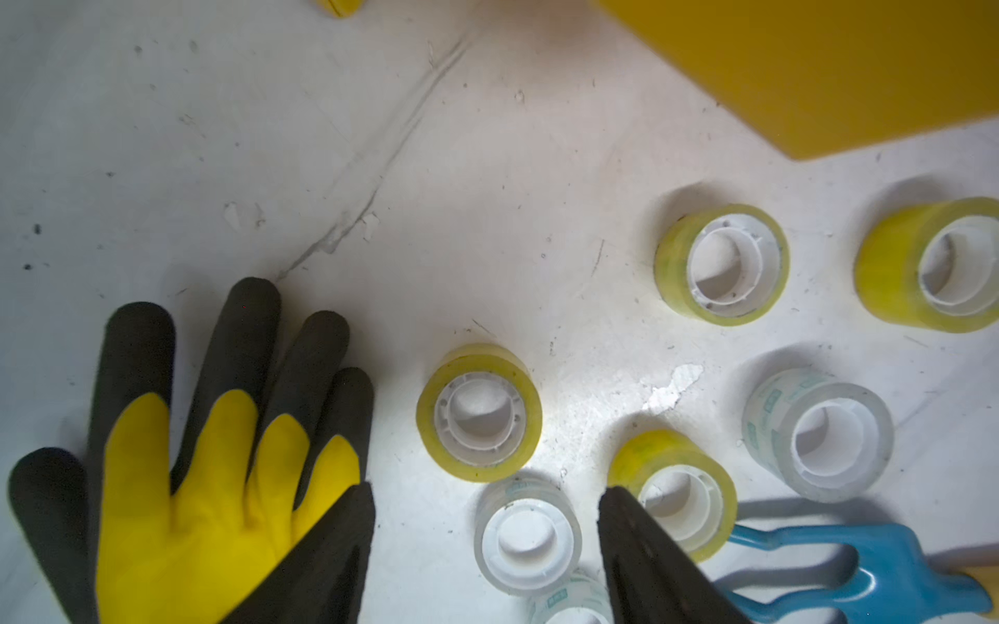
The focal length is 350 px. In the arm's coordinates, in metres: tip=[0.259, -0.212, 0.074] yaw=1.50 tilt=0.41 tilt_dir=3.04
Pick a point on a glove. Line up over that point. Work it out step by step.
Glove: pixel (154, 544)
Where the gripper would land: (489, 422)
Gap right in the image ≈ -0.118 m
Gap up in the image ≈ -0.029 m
Image right, in the arm's axes = (cos(yaw), sin(yaw)) = (cos(1.50), sin(1.50)) = (0.071, 0.997)
Image up, in the arm's axes = (-sin(yaw), cos(yaw)) = (-0.997, 0.071)
Move = gap right × image right + gap up × image up = -0.118 × (0.071, 0.997) + (-0.029) × (-0.997, 0.071) = (0.021, -0.120) m
Goal = tip + move = (0.259, -0.212) + (0.021, -0.120) = (0.280, -0.332) m
Distance to move = √(0.021² + (-0.120)²) = 0.122 m
Lined up before the move (within 0.02 m)? 0.122 ≥ 0.02, so no
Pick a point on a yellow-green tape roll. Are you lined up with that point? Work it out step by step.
Yellow-green tape roll: pixel (480, 404)
Where the gripper would land: (489, 422)
Gap right in the image ≈ -0.005 m
Gap up in the image ≈ 0.008 m
Image right, in the arm's axes = (cos(yaw), sin(yaw)) = (cos(1.50), sin(1.50)) = (0.071, 0.997)
Image up, in the arm's axes = (-sin(yaw), cos(yaw)) = (-0.997, 0.071)
Move = gap right × image right + gap up × image up = -0.005 × (0.071, 0.997) + 0.008 × (-0.997, 0.071) = (-0.008, -0.004) m
Goal = tip + move = (0.259, -0.212) + (-0.008, -0.004) = (0.251, -0.216) m
Distance to move = √((-0.008)² + (-0.004)²) = 0.009 m
Lined up (within 0.02 m)? 0.009 < 0.02, so yes
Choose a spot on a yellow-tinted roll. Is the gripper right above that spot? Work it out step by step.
Yellow-tinted roll: pixel (661, 464)
Where the gripper would land: (489, 422)
Gap right in the image ≈ 0.068 m
Gap up in the image ≈ -0.010 m
Image right, in the arm's axes = (cos(yaw), sin(yaw)) = (cos(1.50), sin(1.50)) = (0.071, 0.997)
Image up, in the arm's axes = (-sin(yaw), cos(yaw)) = (-0.997, 0.071)
Move = gap right × image right + gap up × image up = 0.068 × (0.071, 0.997) + (-0.010) × (-0.997, 0.071) = (0.015, 0.067) m
Goal = tip + move = (0.259, -0.212) + (0.015, 0.067) = (0.274, -0.145) m
Distance to move = √(0.015² + 0.067²) = 0.069 m
Lined up (within 0.02 m)? 0.069 ≥ 0.02, so no
